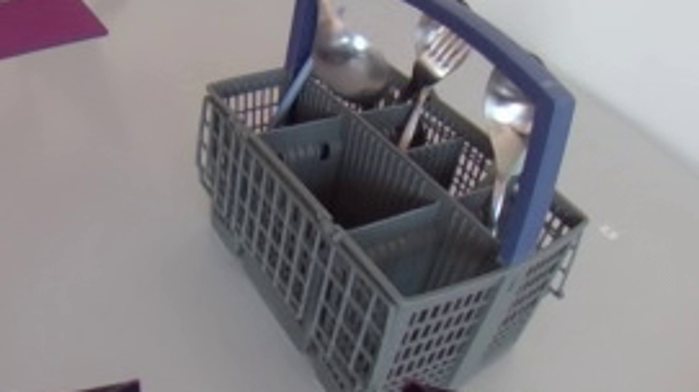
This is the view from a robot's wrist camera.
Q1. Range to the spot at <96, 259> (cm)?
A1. 39.9 centimetres

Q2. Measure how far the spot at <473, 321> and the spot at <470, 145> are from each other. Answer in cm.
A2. 13.6 centimetres

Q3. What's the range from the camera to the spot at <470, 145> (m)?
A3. 0.396 metres

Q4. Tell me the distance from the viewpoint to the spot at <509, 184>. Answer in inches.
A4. 14.1 inches

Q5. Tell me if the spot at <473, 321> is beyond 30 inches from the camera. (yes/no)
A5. no

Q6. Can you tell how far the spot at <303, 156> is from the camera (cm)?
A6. 38.5 centimetres

